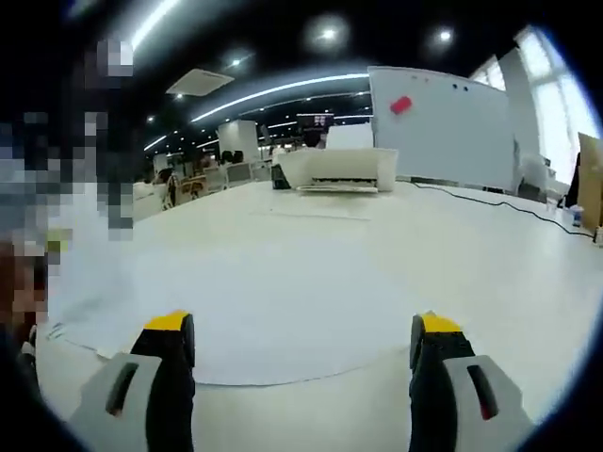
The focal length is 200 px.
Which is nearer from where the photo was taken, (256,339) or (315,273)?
(256,339)

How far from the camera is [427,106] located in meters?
0.679

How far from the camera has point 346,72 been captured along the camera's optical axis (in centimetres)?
275.8

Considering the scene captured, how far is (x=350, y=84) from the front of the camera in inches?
136.83

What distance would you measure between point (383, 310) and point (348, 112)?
17.020ft

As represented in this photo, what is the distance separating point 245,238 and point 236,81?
12.283 feet

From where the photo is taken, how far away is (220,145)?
14.871 feet

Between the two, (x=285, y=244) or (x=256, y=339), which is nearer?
(x=256, y=339)

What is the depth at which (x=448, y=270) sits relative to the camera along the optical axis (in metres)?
0.183

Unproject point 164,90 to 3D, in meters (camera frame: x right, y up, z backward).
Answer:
(-2.370, 2.370, -2.149)

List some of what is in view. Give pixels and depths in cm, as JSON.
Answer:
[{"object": "printer", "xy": [337, 169], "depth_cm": 66.2}, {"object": "desk", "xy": [452, 254], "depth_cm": 21.2}]

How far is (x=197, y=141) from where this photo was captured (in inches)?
167.97

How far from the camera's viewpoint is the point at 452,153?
2.319ft

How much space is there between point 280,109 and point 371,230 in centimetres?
534.1

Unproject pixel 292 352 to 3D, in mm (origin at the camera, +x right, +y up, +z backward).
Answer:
(-7, -88, -120)

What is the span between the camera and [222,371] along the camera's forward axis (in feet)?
0.335

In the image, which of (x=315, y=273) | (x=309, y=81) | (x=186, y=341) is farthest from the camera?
(x=309, y=81)

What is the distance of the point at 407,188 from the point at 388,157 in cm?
17.8
